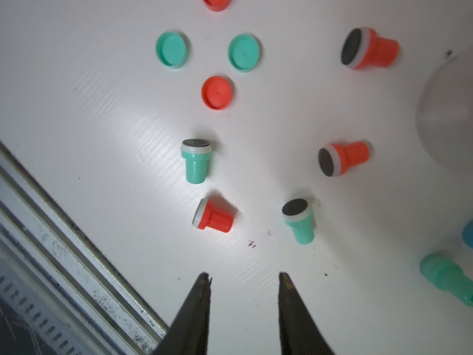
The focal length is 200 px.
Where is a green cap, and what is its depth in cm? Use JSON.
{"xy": [171, 48], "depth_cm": 17.5}
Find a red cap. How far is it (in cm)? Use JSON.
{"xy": [216, 88], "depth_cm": 17.8}
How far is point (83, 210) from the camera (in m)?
0.210
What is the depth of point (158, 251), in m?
0.211
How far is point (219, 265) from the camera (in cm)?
20.8
